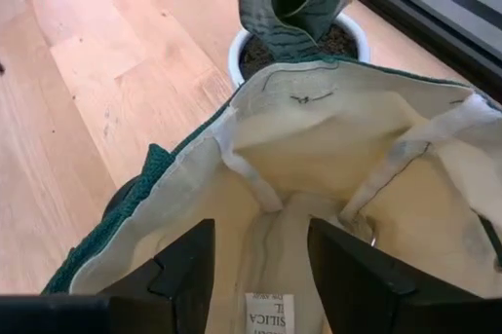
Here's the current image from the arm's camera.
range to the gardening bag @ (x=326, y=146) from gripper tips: 5.9 cm
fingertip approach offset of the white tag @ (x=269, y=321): 6.7 cm
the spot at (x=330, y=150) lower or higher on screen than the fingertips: Higher
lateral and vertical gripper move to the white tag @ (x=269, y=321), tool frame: Right by 1.5 cm and down by 10.9 cm
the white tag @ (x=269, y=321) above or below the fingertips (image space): Below
